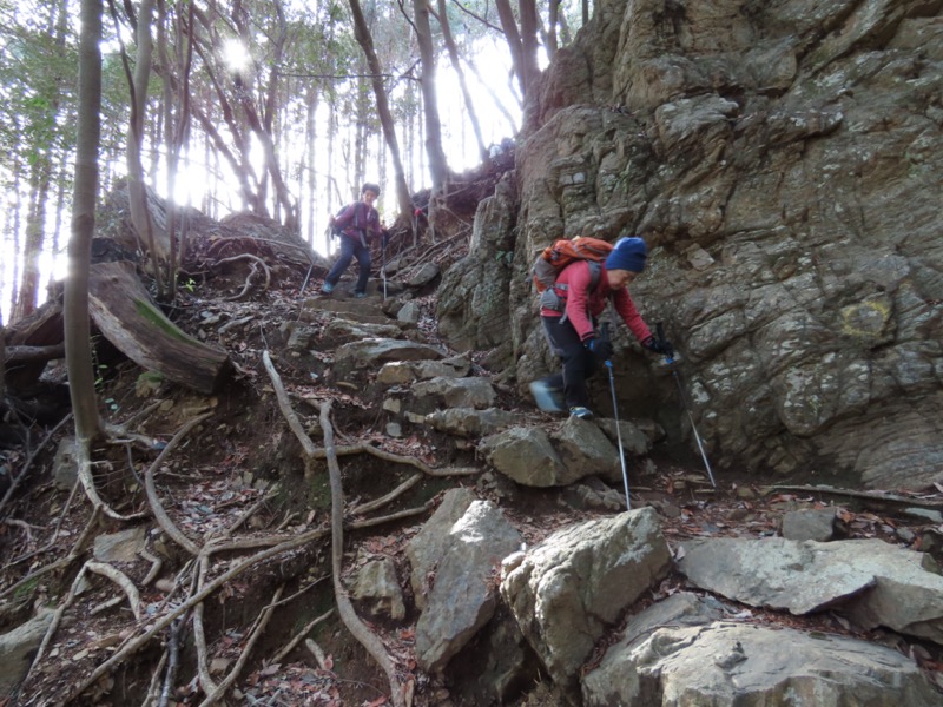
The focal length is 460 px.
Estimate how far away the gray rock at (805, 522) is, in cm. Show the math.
Edges: (781, 525), (835, 525)
Actual span ≈ 39.4 cm
Apparent span = 835 - 781 = 54 px
Distance = focal length × actual span / apparent span = 460 × 39.4 / 54 = 335.6 cm
